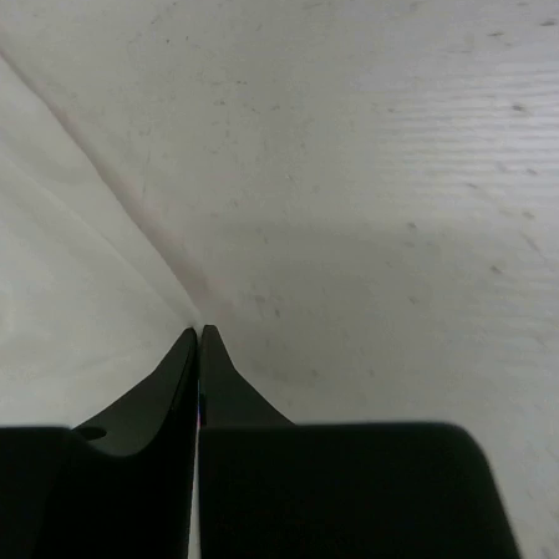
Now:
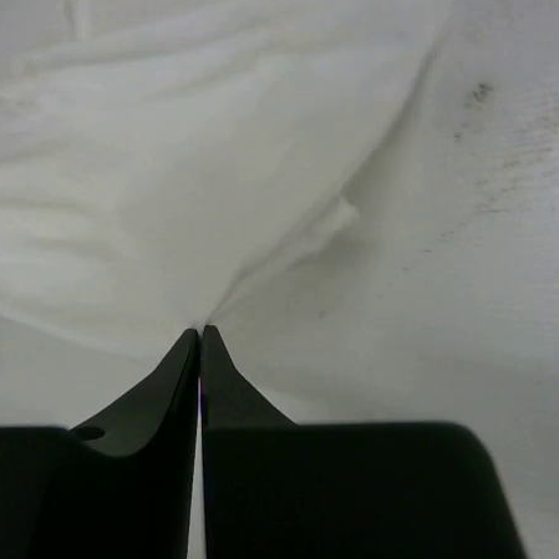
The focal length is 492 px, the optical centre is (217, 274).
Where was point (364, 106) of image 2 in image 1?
hidden
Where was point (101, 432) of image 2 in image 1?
on the gripper
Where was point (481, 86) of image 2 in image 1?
out of view
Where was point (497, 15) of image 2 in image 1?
out of view
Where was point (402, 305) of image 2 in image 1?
out of view
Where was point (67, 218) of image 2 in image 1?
out of view
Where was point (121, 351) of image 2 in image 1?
out of view
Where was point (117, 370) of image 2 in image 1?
out of view
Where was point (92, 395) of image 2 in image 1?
out of view
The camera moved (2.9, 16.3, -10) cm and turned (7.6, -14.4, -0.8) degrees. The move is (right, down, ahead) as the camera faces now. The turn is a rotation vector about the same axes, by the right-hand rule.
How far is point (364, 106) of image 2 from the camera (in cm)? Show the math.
In image 1: hidden, so can't triangulate
Depth by eye ≈ 23.0 cm
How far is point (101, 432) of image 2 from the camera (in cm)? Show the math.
In image 1: it moves with the camera, so can't triangulate
Depth by eye ≈ 7.4 cm
